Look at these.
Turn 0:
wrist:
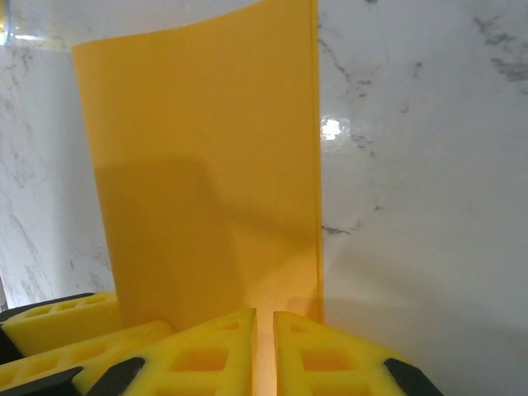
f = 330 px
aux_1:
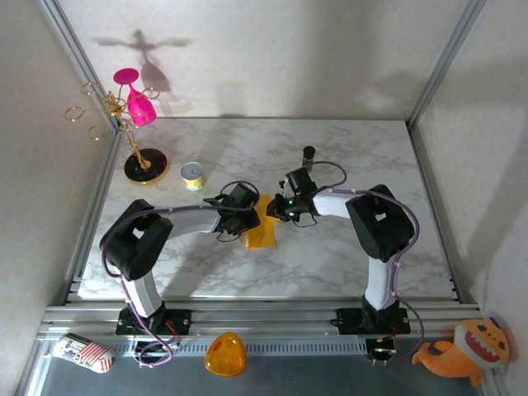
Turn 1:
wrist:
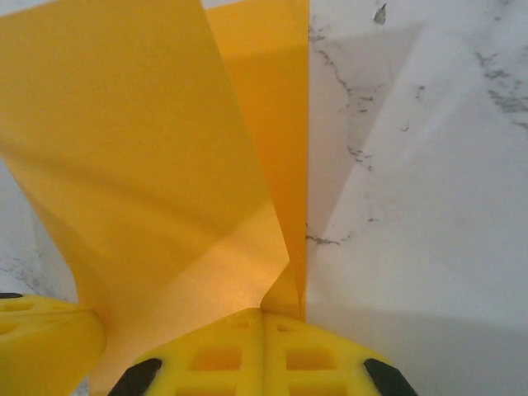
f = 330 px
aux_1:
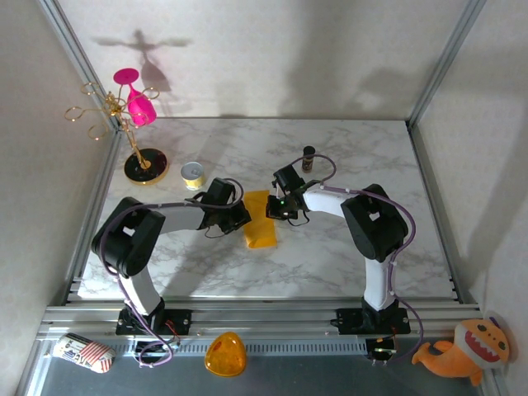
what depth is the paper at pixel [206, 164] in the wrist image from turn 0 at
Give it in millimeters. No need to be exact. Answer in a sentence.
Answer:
It's roughly 105 mm from the lens.
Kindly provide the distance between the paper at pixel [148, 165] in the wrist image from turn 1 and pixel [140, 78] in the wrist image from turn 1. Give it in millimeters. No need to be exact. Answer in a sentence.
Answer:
I'd say 24 mm.
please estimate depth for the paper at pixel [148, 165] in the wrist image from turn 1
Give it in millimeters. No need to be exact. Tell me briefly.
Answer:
93 mm, roughly.
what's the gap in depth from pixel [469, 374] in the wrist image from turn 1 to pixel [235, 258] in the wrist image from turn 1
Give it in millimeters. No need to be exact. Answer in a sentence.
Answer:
Pixel [235, 258] in the wrist image from turn 1 sits 27 mm further back.
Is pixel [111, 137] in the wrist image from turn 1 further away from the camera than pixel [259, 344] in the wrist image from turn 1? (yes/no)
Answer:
yes
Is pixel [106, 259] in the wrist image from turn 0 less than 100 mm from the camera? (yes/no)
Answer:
no
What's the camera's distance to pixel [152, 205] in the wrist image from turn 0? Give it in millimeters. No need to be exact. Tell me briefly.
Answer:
135 mm or so.
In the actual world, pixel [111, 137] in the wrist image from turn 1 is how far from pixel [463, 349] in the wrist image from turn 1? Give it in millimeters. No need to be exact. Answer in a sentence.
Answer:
I'd say 101 mm.
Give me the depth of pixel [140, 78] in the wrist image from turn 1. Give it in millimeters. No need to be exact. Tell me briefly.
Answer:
Depth: 87 mm.
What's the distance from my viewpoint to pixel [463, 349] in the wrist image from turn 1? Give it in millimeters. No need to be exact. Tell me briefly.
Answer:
Maybe 59 mm.
